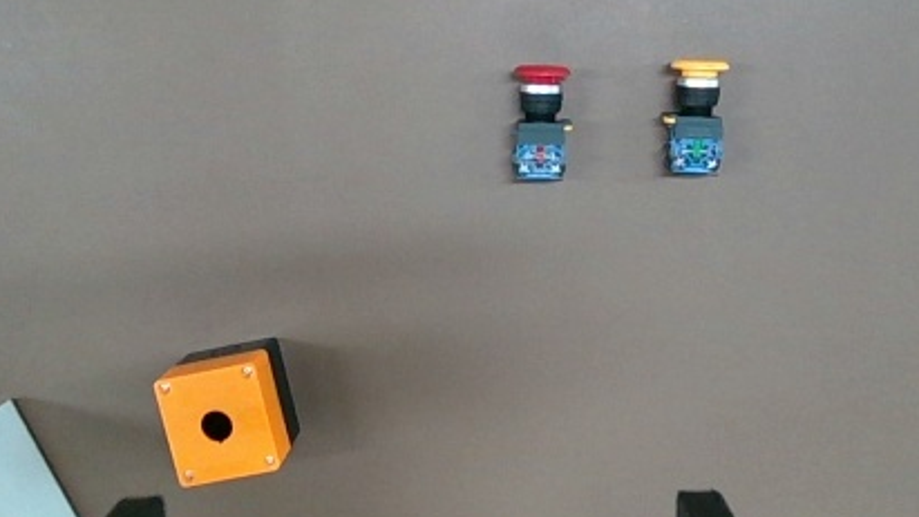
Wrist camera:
Q1. Do you know how wide the orange box is? Tell me briefly.
A1. The estimated width of the orange box is 87 millimetres.

Q2. Checking: how far is the orange box from my camera right now? Tell me briefly.
A2. The depth of the orange box is 583 millimetres.

Q3. need distance the red-capped button near <531, 72> to the orange box near <222, 401>
Use a full sentence.
A3. A straight line from the red-capped button near <531, 72> to the orange box near <222, 401> would be 305 millimetres long.

